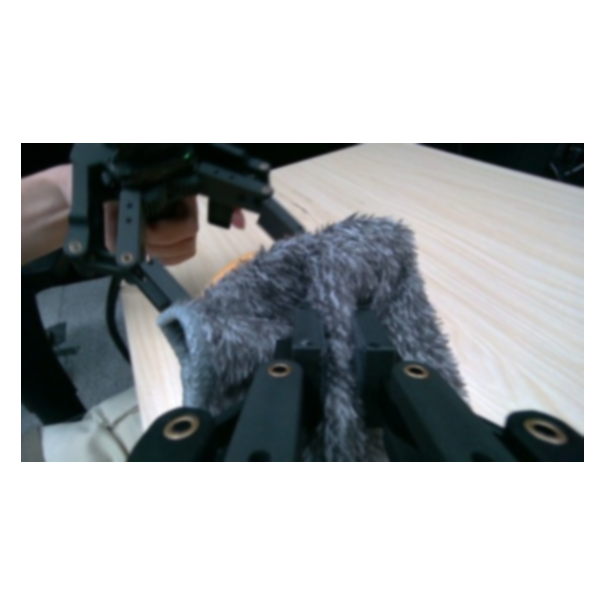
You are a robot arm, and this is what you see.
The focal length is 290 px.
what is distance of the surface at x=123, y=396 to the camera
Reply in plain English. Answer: The camera sees the surface at x=123, y=396 at a depth of 34.6 cm.
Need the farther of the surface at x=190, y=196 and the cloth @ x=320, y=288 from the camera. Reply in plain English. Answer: Seen from the camera, of the surface at x=190, y=196 and the cloth @ x=320, y=288 the further one is the surface at x=190, y=196.
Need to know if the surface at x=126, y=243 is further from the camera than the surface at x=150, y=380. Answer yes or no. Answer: No.
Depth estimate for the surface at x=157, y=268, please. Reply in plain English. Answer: The surface at x=157, y=268 appears at a camera distance of 14.8 cm.
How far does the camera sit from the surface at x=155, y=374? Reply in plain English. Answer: From where the picture was taken, the surface at x=155, y=374 is about 24.0 cm away.
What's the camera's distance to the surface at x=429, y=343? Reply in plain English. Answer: The surface at x=429, y=343 sits 10.5 cm from the camera.
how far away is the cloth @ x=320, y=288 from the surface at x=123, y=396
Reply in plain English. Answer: In the real scene, the surface at x=123, y=396 and the cloth @ x=320, y=288 are separated by 35.6 cm, point to point.
